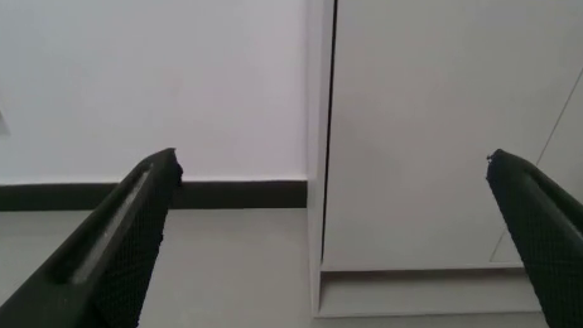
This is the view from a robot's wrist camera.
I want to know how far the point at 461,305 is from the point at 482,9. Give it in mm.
455 mm

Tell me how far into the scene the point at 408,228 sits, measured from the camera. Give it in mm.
483 mm

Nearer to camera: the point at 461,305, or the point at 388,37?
The point at 388,37

